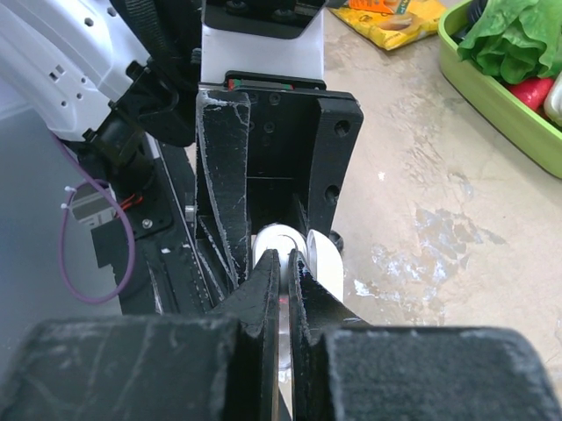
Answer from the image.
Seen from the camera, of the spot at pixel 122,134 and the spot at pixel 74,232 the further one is the spot at pixel 74,232.
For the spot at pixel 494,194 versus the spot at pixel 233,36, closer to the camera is the spot at pixel 233,36.
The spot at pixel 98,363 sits 1.2 inches from the camera.
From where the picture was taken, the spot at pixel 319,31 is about 6.2 inches away.
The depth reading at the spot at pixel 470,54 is 17.9 inches.
